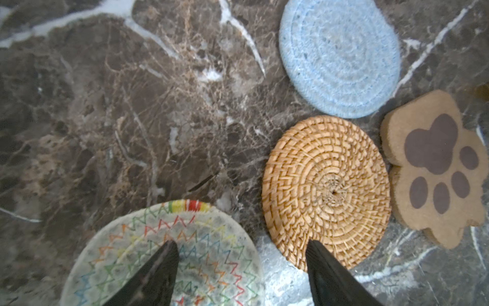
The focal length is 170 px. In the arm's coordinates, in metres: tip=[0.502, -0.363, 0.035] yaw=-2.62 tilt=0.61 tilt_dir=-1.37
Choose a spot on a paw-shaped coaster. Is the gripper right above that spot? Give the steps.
Paw-shaped coaster: at (437, 154)
Where the gripper would land: (236, 244)
Gap right in the picture ≈ 0.177 m
Gap up in the picture ≈ 0.054 m
Picture right, in the arm's axes = (cos(yaw), sin(yaw)) = (cos(-2.62), sin(-2.62)) = (-0.867, -0.498)
Picture up, in the arm's axes = (-sin(yaw), cos(yaw)) = (0.498, -0.867)
Move = gap right × picture right + gap up × picture up = 0.177 × (-0.867, -0.498) + 0.054 × (0.498, -0.867) = (-0.127, -0.135) m
Goal = tip + move = (0.502, -0.363) + (-0.127, -0.135) = (0.375, -0.498) m
Distance to move = √((-0.127)² + (-0.135)²) = 0.185 m
Lined up (within 0.02 m)? 0.185 ≥ 0.02, so no
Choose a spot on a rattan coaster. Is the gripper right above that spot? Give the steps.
Rattan coaster: at (326, 198)
Where the gripper would land: (236, 244)
Gap right in the picture ≈ 0.066 m
Gap up in the picture ≈ 0.023 m
Picture right, in the arm's axes = (cos(yaw), sin(yaw)) = (cos(-2.62), sin(-2.62)) = (-0.867, -0.498)
Picture up, in the arm's axes = (-sin(yaw), cos(yaw)) = (0.498, -0.867)
Move = gap right × picture right + gap up × picture up = 0.066 × (-0.867, -0.498) + 0.023 × (0.498, -0.867) = (-0.046, -0.053) m
Goal = tip + move = (0.502, -0.363) + (-0.046, -0.053) = (0.456, -0.416) m
Distance to move = √((-0.046)² + (-0.053)²) = 0.070 m
Lined up (within 0.02 m)? 0.070 ≥ 0.02, so no
